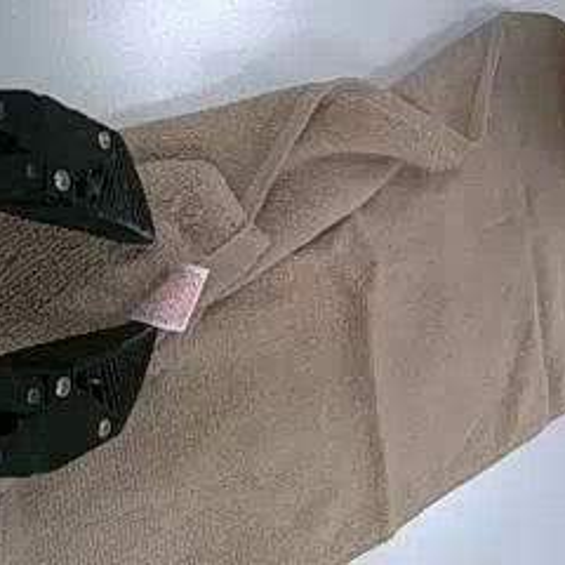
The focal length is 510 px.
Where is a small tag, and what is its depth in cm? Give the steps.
Pixel: (165, 311)
Edge pixels: (158, 288), (197, 305)
Size in pixels = √((197 - 158)² + (305 - 288)²) = 43 px
Real size ≈ 1.8 cm
Depth = focal length × real size / size in pixels = 510 × 1.8 / 43 = 21.3 cm
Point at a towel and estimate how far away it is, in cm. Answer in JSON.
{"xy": [415, 220], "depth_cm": 33.2}
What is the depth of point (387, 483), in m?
0.301
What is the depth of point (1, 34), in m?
0.196
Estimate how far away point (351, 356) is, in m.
0.295
